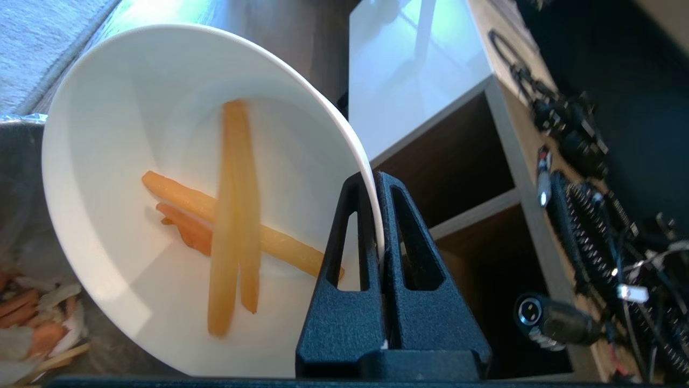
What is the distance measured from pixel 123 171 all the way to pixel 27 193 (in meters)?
0.127

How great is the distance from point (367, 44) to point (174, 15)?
0.450 m

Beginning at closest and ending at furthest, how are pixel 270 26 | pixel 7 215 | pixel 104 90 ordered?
pixel 104 90, pixel 7 215, pixel 270 26

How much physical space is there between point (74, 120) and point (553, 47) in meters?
1.034

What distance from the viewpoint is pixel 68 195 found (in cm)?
12.8

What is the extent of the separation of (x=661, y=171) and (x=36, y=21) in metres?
1.061

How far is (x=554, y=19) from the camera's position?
2.935ft

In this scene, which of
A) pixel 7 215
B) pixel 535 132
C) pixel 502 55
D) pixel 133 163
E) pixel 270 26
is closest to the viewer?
pixel 133 163

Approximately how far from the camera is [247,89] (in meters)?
0.131

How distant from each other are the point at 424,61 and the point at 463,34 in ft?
0.283

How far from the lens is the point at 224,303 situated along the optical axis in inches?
5.79

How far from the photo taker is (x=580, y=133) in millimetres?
481

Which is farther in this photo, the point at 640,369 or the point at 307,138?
the point at 640,369

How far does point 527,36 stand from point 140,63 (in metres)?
0.936

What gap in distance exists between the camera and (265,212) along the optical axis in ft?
0.495

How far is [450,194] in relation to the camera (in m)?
0.635

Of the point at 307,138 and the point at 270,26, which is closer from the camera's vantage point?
the point at 307,138

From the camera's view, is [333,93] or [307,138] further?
[333,93]

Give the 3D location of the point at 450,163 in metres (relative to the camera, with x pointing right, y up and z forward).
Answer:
(0.173, 0.052, 0.574)

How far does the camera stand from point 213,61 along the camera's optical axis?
0.115m

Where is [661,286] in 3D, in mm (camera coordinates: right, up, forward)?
(316, -92, 343)

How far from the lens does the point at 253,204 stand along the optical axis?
148mm

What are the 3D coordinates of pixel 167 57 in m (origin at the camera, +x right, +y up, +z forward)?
(-0.058, 0.045, 0.112)
